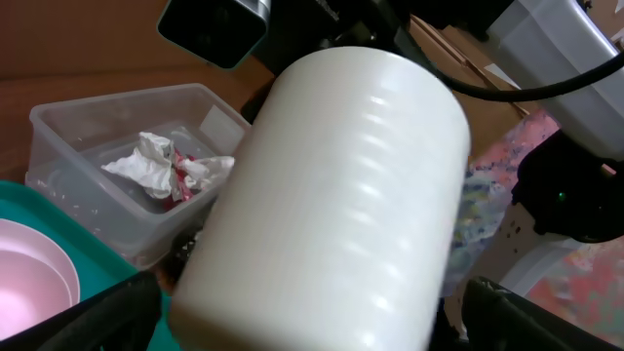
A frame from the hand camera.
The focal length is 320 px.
the spot at pixel (46,18) or the spot at pixel (533,256) nearer camera: The spot at pixel (533,256).
farther of the spot at pixel (354,31) and the spot at pixel (437,240): The spot at pixel (354,31).
3D distance between the spot at pixel (46,18) and the spot at pixel (318,261): 60.7 centimeters.
